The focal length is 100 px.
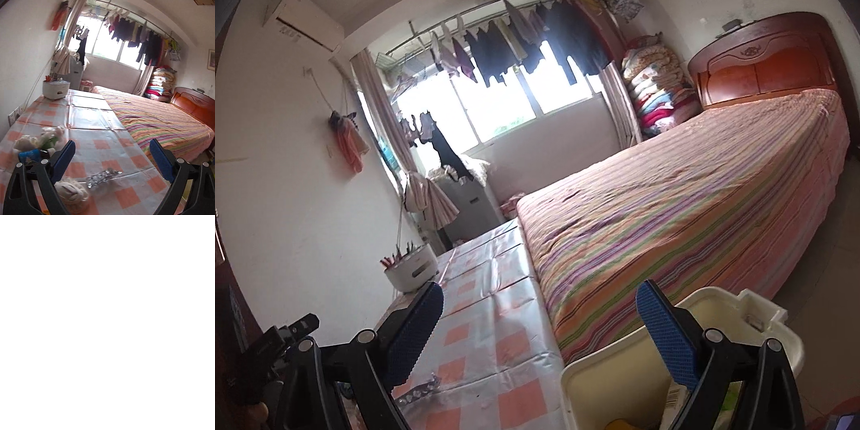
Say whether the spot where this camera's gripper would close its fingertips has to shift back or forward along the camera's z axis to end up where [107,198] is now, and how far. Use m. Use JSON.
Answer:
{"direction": "forward", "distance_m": 0.041}

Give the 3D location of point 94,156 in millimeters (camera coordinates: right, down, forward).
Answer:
(-42, 158, 302)

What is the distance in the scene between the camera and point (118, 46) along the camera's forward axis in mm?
2521

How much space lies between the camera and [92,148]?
335mm

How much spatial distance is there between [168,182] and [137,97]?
152.7 centimetres

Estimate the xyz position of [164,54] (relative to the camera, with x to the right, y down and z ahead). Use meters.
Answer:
(1.943, -1.884, 2.790)

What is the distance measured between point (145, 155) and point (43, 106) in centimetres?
58.0

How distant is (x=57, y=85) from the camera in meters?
0.597

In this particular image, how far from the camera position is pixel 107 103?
3.000 ft

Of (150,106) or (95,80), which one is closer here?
(150,106)

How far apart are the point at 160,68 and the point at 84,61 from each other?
2158 millimetres

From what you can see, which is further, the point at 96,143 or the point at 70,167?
the point at 96,143

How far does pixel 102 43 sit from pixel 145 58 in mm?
1238

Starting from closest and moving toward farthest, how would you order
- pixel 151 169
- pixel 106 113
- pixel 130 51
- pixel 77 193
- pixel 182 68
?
pixel 77 193 → pixel 151 169 → pixel 106 113 → pixel 182 68 → pixel 130 51

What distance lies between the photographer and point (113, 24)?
1716mm

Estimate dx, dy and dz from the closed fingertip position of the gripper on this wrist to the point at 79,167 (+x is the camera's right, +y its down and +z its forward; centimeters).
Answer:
(-8.6, 12.6, 11.5)

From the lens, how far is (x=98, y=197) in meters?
0.167

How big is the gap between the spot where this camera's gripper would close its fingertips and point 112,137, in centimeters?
31.6

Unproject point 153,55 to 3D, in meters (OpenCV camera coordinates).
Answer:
(1.203, -1.382, 2.240)

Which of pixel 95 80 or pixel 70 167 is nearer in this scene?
pixel 70 167

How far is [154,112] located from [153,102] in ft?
2.554

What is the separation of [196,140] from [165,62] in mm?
3051

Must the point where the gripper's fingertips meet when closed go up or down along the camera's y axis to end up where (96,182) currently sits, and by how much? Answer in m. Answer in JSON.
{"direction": "down", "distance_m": 0.151}

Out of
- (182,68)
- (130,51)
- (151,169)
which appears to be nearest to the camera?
(151,169)

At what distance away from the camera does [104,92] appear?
128.4 cm

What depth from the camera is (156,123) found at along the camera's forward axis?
68.5 centimetres

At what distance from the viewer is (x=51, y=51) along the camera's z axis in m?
1.170
